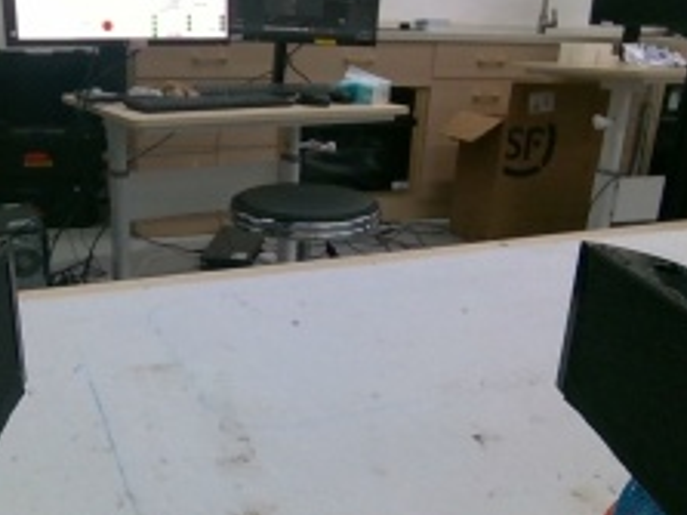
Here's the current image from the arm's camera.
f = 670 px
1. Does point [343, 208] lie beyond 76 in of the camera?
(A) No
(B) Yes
(A) No
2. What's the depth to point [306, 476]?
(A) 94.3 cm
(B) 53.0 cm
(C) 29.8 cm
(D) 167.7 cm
(C) 29.8 cm
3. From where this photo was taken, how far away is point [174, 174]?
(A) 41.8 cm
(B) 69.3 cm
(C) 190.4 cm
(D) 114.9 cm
(C) 190.4 cm
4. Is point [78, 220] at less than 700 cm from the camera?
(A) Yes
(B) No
(A) Yes
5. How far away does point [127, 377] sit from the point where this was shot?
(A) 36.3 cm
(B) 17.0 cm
(A) 36.3 cm
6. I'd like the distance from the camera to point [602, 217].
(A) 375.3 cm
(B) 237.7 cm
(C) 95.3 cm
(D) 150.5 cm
(B) 237.7 cm
